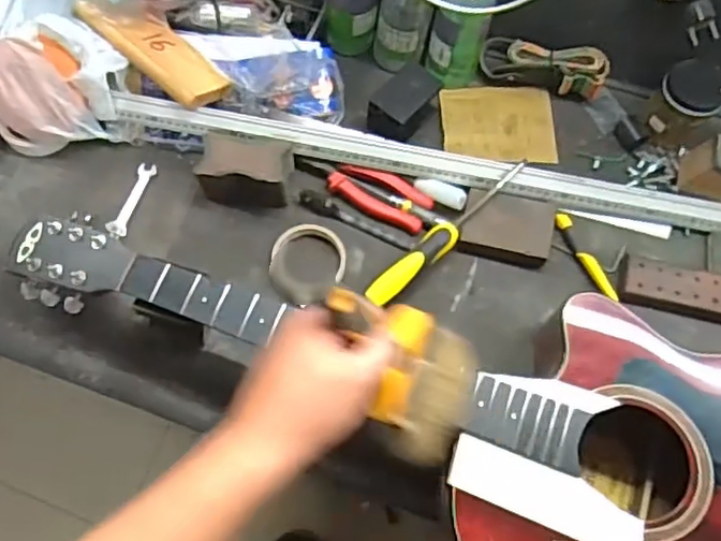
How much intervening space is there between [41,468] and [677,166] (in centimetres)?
136.9

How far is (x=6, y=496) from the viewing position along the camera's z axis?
144.0 centimetres

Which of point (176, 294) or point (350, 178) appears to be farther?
point (350, 178)

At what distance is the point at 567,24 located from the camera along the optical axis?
0.820 m

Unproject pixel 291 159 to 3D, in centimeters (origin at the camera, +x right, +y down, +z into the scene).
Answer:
(-8.3, -13.3, 78.1)

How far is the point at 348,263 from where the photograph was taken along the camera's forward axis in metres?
0.787

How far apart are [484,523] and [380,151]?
1.417 feet

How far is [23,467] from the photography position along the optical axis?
1448 mm

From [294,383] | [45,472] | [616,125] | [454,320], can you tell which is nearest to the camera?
[294,383]

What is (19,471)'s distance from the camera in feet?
4.742

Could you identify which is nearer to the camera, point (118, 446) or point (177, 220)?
point (177, 220)

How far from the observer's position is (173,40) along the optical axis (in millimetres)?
801

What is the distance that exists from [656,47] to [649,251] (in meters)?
0.239

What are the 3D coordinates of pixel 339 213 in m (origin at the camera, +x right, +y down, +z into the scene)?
(-0.026, -0.069, 0.785)

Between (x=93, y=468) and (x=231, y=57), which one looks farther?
(x=93, y=468)

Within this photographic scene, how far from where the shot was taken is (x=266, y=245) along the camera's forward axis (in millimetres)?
793

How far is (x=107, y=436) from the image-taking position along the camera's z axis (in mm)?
1459

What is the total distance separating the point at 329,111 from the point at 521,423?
1.463 feet

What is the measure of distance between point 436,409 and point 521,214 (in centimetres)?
30.0

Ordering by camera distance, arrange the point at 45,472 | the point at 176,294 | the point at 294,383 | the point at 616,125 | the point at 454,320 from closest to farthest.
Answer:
1. the point at 294,383
2. the point at 176,294
3. the point at 454,320
4. the point at 616,125
5. the point at 45,472

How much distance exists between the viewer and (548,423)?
2.009 feet

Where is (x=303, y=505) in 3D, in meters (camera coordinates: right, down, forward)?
(-0.122, 0.490, 1.389)

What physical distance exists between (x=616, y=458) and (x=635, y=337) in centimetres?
13.8
